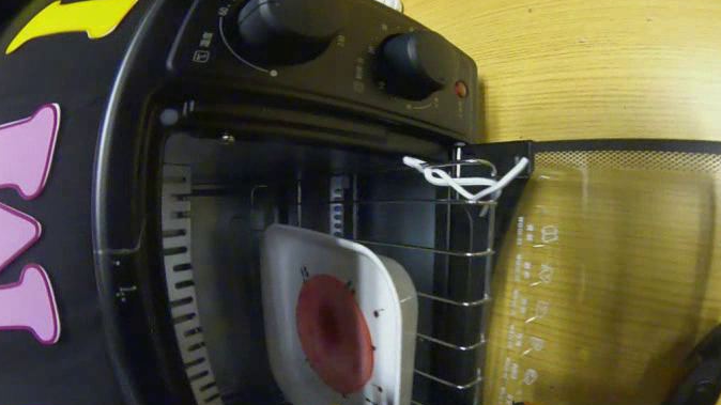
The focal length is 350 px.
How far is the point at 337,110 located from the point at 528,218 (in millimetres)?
130

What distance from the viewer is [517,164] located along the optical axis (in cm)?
14.3

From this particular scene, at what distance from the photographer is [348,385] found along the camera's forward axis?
0.578ft

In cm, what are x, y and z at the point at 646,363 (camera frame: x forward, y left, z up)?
(12.1, -15.1, -9.3)

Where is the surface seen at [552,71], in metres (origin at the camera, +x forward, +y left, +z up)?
(0.178, -0.108, 0.099)

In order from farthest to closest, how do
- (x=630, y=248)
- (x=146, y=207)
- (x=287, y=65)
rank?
(x=630, y=248)
(x=287, y=65)
(x=146, y=207)

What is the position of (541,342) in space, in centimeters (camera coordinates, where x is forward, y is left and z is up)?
(17.1, -10.6, -9.3)

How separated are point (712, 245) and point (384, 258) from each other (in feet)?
0.548

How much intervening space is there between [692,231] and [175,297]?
26.8cm

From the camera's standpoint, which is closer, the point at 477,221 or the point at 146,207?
the point at 146,207

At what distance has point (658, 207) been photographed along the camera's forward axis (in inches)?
5.11

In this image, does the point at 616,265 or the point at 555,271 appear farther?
the point at 555,271

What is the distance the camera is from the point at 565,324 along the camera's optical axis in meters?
0.162

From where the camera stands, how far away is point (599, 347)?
0.473 ft

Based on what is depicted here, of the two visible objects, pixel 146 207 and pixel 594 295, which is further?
pixel 594 295

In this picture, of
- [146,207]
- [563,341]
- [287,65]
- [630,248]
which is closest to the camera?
[146,207]

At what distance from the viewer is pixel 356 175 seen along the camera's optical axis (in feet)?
0.774

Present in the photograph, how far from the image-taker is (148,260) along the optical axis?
0.089 m

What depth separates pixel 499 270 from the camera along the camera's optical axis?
199mm

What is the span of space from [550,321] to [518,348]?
0.032 meters

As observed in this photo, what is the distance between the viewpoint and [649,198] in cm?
13.4

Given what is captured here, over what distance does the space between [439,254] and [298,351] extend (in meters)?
0.127

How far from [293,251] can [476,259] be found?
0.115m
